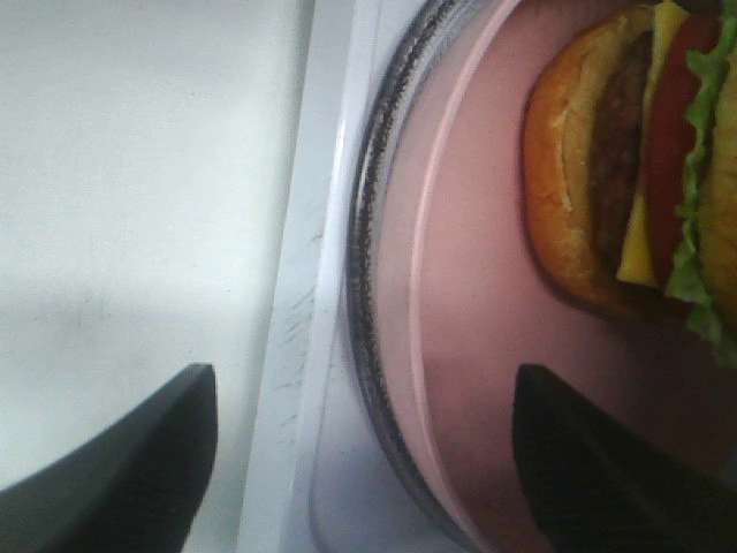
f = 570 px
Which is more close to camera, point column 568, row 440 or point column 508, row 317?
Point column 568, row 440
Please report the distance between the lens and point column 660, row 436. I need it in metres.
0.234 metres
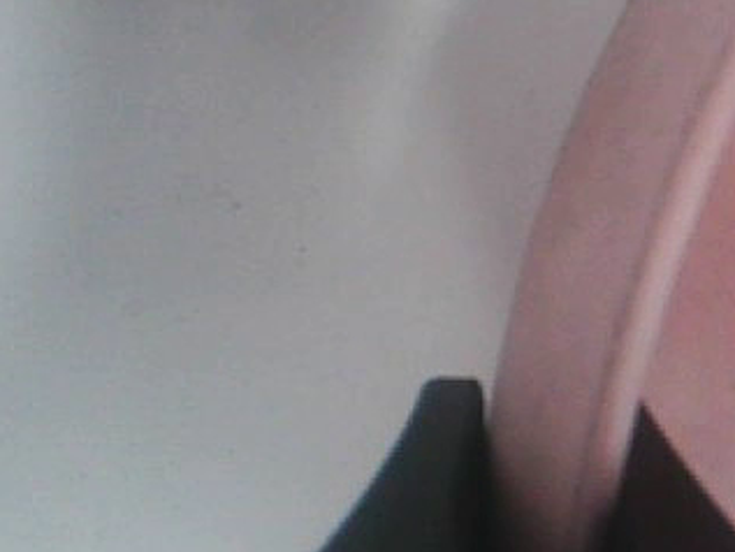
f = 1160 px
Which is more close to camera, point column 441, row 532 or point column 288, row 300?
Point column 441, row 532
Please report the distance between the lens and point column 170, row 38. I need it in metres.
0.168 metres
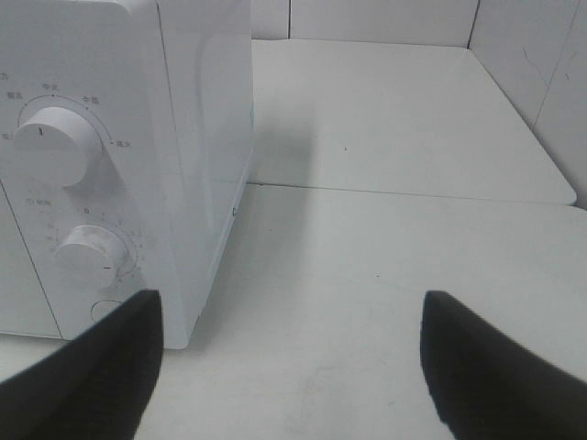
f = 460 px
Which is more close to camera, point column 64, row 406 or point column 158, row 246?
Point column 64, row 406
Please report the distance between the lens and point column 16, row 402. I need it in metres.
0.067 metres
